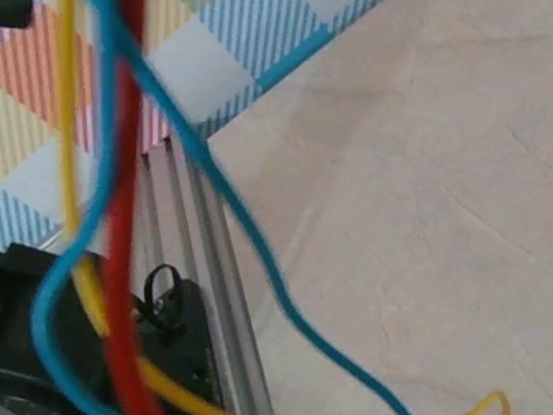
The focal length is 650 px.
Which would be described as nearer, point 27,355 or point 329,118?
point 27,355

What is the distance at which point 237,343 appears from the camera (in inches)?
17.18

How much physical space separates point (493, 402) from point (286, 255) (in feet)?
0.64

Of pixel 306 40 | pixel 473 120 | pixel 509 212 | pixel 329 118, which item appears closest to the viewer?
pixel 509 212

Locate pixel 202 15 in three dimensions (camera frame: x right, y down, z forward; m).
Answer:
(-0.065, -0.173, 0.606)

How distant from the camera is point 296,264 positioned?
445mm

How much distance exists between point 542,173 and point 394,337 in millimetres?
127

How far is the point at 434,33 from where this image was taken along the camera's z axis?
1.633ft

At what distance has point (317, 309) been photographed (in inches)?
16.11

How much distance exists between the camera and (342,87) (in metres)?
0.53

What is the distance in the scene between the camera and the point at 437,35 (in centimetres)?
49.3

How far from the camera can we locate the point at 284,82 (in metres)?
0.59

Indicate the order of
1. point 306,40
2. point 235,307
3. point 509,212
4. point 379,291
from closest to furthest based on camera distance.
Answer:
point 509,212, point 379,291, point 235,307, point 306,40

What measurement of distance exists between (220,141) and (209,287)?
0.541 feet

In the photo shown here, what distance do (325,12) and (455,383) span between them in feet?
1.37

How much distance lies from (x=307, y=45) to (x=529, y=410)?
0.45 m

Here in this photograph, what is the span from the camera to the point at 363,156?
0.47 m

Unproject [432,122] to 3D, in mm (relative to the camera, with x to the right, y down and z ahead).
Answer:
(108, -59, 441)

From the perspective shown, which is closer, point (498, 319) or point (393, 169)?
point (498, 319)

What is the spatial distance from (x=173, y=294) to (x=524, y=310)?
0.868ft

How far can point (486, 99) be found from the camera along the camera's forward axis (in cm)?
42.0

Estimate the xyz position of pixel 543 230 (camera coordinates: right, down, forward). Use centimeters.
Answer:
(14.5, 1.2, 33.7)

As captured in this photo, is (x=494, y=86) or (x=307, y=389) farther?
(x=494, y=86)
